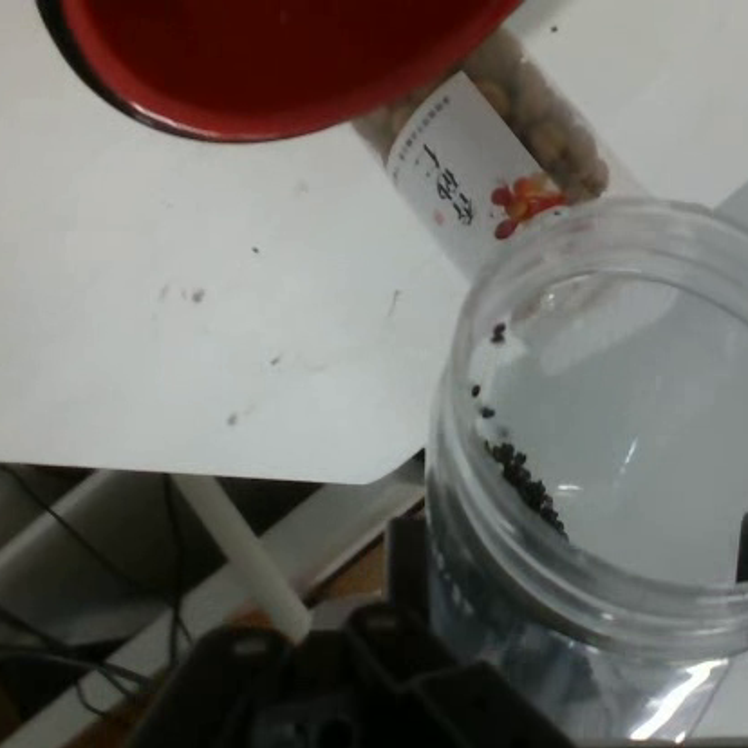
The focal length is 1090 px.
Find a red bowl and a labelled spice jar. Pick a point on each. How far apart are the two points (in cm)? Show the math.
Red bowl: at (226, 71), depth ≈ 25.5 cm
Labelled spice jar: at (483, 149), depth ≈ 34.6 cm
Gap in the image plane ≈ 6.5 cm
Depth gap = 34.6 − 25.5 = 9.1 cm
Distance = √(gap in the image plane² + depth gap²) = √(6.5² + 9.1²) = 11.2 cm
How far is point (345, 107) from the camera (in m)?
0.275
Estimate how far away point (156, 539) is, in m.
1.538
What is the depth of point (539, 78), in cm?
36.3
